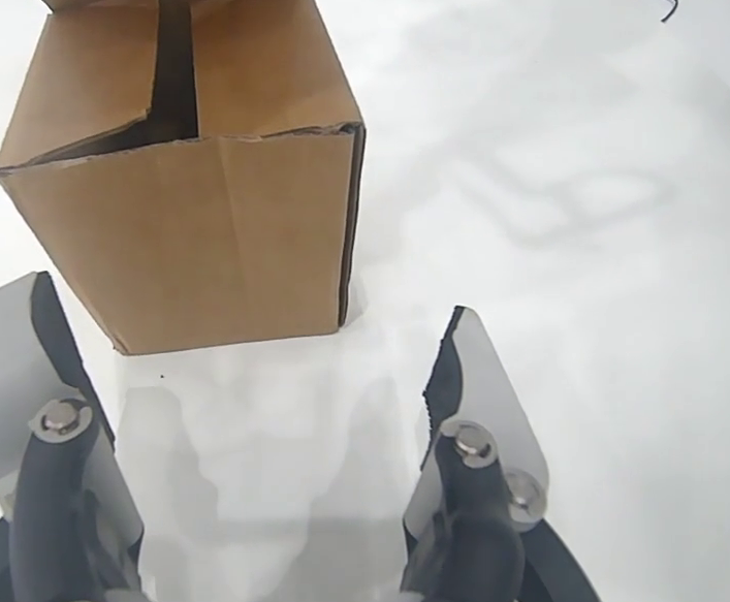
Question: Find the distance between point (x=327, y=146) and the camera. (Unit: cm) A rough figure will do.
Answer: Roughly 11 cm.

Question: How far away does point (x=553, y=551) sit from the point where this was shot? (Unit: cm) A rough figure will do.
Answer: It's 8 cm away.

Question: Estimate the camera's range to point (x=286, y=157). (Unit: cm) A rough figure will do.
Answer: Roughly 11 cm from the viewpoint.

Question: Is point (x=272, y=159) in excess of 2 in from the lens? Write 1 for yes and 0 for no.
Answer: 1

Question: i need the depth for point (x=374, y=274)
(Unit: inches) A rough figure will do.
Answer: 8 in.

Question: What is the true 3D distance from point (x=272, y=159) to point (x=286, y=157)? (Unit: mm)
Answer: 3 mm

